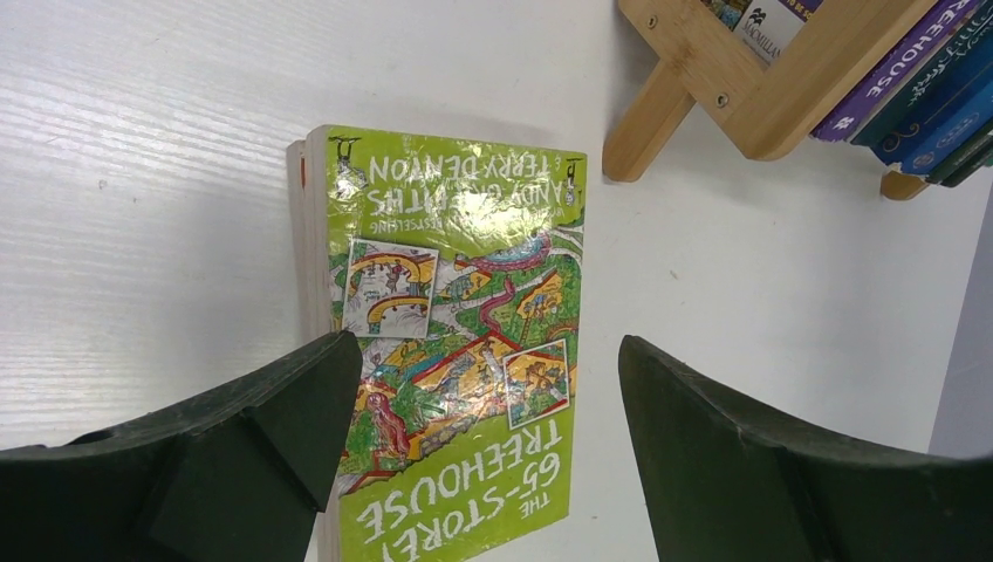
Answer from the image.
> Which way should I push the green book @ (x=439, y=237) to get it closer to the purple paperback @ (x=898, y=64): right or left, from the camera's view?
right
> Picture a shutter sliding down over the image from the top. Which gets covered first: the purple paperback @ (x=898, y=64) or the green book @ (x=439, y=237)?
the purple paperback
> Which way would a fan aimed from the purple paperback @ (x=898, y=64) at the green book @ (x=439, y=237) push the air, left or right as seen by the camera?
left
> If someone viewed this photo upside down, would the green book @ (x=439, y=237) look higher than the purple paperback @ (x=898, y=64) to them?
yes
